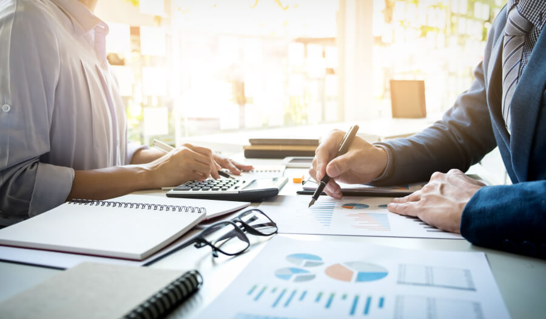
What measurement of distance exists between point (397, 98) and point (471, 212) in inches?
93.2

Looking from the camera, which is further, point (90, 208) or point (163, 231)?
point (90, 208)

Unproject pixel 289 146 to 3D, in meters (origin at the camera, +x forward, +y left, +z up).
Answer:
(1.63, -0.06, 0.05)

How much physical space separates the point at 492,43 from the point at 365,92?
1970mm

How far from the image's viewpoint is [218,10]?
97.0 inches

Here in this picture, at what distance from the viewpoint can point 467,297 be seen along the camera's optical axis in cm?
45

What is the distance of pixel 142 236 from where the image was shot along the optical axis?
615 millimetres

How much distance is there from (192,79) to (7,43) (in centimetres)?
142

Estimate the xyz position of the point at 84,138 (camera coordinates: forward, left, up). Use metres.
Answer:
(1.24, 0.57, 0.06)

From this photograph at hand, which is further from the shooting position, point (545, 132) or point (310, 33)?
point (310, 33)

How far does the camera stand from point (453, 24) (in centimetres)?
346

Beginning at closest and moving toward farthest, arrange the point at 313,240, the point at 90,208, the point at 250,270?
the point at 250,270 < the point at 313,240 < the point at 90,208

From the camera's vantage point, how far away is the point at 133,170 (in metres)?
1.12

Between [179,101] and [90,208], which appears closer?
[90,208]

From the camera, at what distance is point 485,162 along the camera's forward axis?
3.31m

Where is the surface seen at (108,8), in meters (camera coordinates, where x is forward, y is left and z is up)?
(2.03, 0.81, 0.74)

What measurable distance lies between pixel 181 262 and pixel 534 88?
2.30 feet

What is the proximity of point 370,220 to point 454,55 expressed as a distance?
3326mm

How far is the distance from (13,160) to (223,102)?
5.34 ft

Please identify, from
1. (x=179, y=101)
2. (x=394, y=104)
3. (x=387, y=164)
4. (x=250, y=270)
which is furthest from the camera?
(x=394, y=104)

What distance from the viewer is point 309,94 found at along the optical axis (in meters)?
2.82

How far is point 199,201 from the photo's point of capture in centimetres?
87

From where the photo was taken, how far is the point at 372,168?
3.33ft
